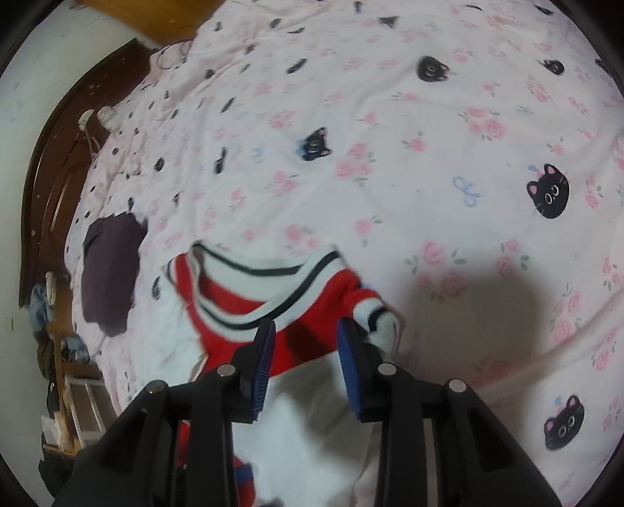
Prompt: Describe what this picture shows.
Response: A black two-fingered gripper is held over a red and white garment lying on a bed with a sheet printed with pink roses and black cat faces.

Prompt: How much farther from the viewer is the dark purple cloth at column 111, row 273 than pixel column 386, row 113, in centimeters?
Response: 15.2 centimetres

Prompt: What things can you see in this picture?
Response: A patterned bed sheet, a red and white garment with black stripes, a dark folded cloth, dark wooden furniture and two black gripper fingers.

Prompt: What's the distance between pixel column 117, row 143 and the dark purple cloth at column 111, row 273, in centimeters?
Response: 80.4 centimetres

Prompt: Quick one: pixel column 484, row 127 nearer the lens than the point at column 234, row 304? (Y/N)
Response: Y

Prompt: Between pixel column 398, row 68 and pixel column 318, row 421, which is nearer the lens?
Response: Pixel column 318, row 421

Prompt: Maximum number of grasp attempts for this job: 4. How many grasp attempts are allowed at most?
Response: At most 4 grasp attempts are allowed.

